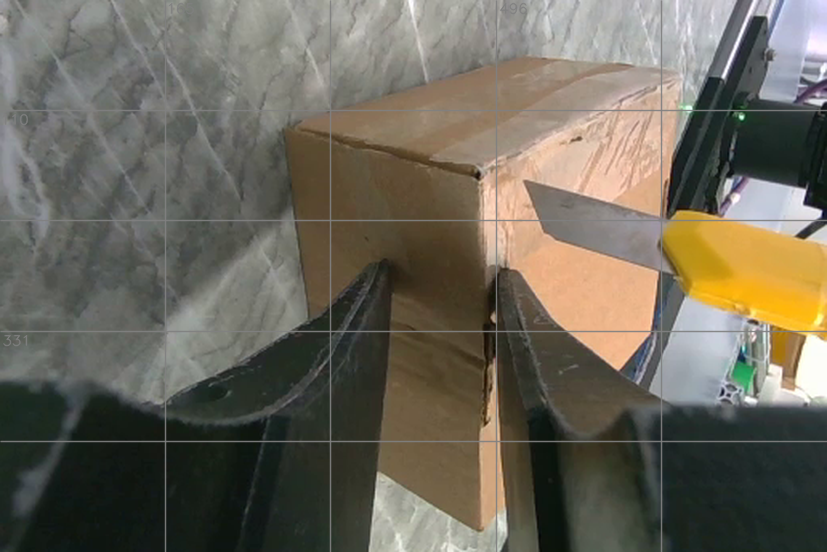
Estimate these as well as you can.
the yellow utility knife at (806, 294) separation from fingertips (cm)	8
